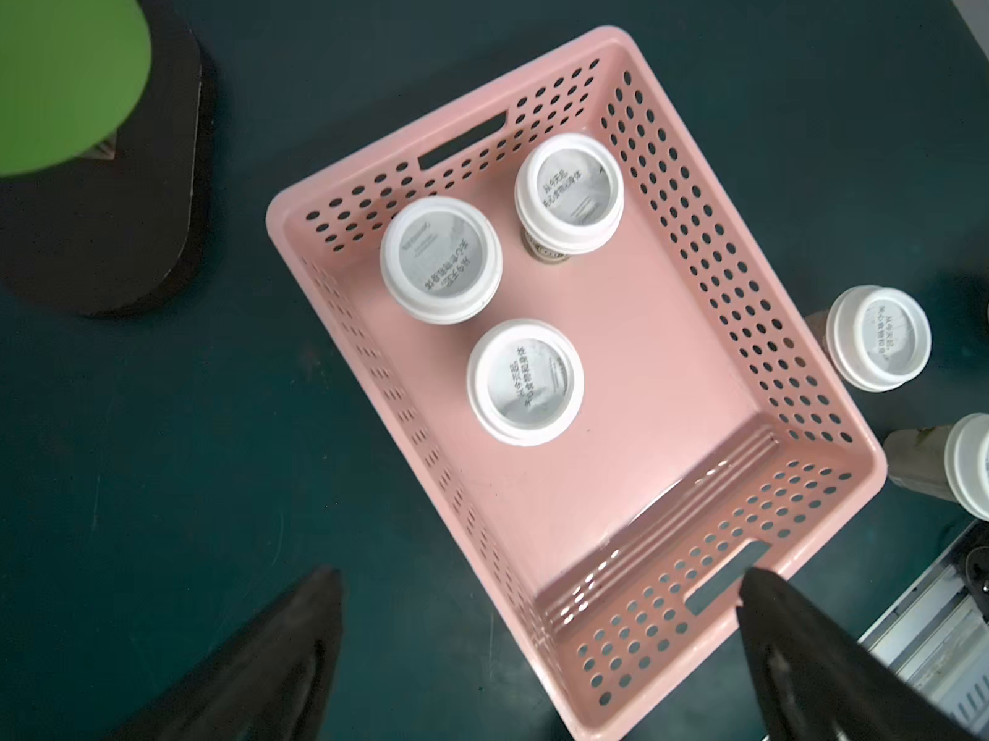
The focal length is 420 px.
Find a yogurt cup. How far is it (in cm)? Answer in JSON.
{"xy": [439, 251], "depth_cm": 24.2}
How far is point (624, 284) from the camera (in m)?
0.34
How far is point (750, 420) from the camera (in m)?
0.34
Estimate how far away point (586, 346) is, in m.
0.33
